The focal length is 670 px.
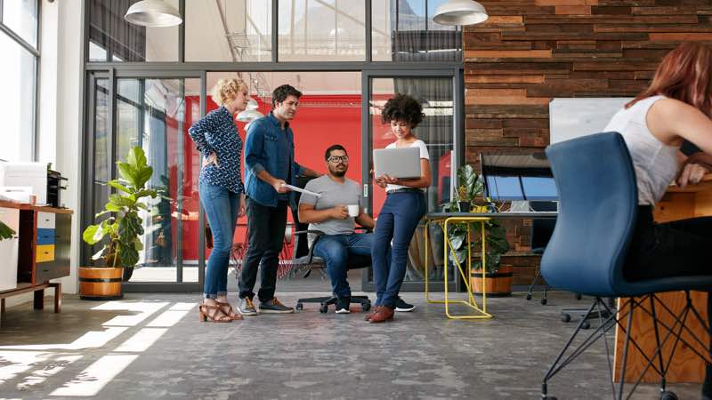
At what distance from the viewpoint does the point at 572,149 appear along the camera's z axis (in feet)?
6.36

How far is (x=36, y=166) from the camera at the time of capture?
4746 mm

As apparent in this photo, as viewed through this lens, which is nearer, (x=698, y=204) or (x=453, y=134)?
(x=698, y=204)

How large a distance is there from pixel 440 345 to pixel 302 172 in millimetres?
2105

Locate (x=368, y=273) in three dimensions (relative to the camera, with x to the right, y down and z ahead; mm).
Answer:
(117, 667, 6125)

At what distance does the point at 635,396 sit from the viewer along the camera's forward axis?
7.59 ft

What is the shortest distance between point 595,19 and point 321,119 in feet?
18.5

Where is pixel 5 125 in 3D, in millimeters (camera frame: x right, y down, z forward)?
(-2712, -575, 5219)

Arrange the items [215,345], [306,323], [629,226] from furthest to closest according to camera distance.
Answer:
1. [306,323]
2. [215,345]
3. [629,226]

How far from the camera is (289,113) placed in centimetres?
448

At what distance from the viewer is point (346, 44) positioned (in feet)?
20.5

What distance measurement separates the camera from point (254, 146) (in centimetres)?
434

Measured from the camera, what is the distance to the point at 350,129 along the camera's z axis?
36.3ft

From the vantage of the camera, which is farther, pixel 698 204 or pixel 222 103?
pixel 222 103

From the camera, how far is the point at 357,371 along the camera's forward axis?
8.79 ft

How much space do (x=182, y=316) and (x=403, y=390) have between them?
2508 millimetres

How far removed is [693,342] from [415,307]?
101 inches

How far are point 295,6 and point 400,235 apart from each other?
3.21m

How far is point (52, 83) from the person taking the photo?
19.4ft

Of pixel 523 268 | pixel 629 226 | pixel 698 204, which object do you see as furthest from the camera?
pixel 523 268

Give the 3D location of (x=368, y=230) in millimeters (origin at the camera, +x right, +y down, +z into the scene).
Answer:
(90, 230, 5039)

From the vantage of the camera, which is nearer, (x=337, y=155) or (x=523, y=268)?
(x=337, y=155)

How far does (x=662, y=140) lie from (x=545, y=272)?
1.76 ft
